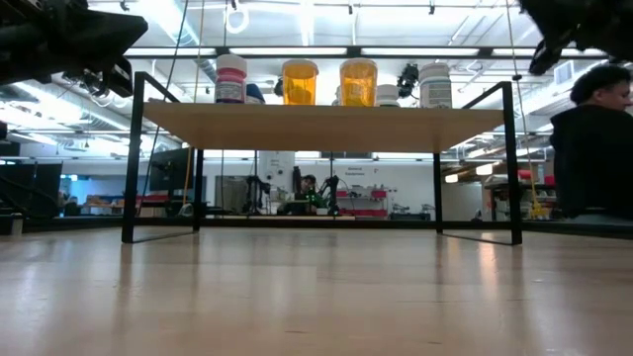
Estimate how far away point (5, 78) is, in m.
0.370
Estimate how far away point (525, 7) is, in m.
0.397
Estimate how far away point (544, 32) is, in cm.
40.2
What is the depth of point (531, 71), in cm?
45.9
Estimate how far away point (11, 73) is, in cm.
36.5
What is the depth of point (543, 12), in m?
0.393
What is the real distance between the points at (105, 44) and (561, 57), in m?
0.576
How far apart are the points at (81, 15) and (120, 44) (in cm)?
4.3
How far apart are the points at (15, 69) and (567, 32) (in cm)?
65.5
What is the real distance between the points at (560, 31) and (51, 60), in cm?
59.2
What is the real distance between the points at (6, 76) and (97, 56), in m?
0.102
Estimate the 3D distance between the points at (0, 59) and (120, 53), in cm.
11.8
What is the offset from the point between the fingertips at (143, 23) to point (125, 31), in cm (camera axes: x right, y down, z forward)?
-1.6, 1.4, -1.0
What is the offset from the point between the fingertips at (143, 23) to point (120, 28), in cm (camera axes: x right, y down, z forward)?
-1.9, 1.2, -1.4
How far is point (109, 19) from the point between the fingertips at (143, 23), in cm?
3.4
